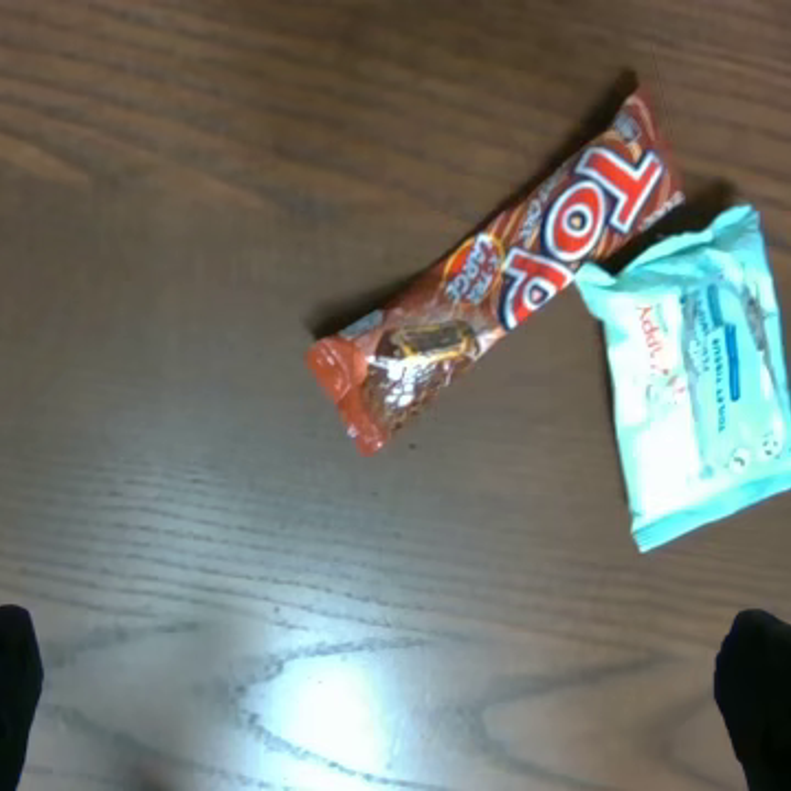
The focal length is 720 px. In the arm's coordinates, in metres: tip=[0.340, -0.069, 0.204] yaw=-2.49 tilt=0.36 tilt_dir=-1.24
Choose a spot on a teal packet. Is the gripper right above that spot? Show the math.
Teal packet: at (688, 306)
Going straight down, the gripper lands at: (313, 419)
Offset right in the picture: about 0.145 m
Offset up in the picture: about 0.049 m
Picture right, in the arm's axes = (cos(yaw), sin(yaw)) = (cos(-2.49), sin(-2.49)) = (-0.795, -0.606)
Picture up, in the arm's axes = (-sin(yaw), cos(yaw)) = (0.606, -0.795)
Move = offset right * picture right + offset up * picture up = 0.145 * (-0.795, -0.606) + 0.049 * (0.606, -0.795) = (-0.086, -0.127) m
Target = tip + move = (0.340, -0.069) + (-0.086, -0.127) = (0.254, -0.196) m
Distance to move = sqrt((-0.086)^2 + (-0.127)^2) = 0.153 m
Lined up (within 0.02 m)? 0.153 >= 0.02, so no
